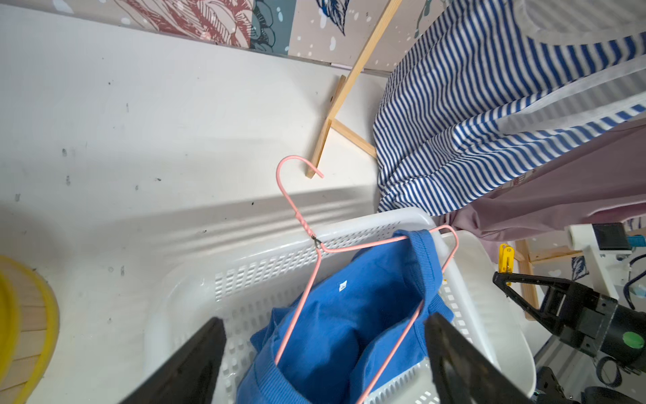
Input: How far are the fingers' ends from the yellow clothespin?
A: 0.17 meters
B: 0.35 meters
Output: B: 0.35 meters
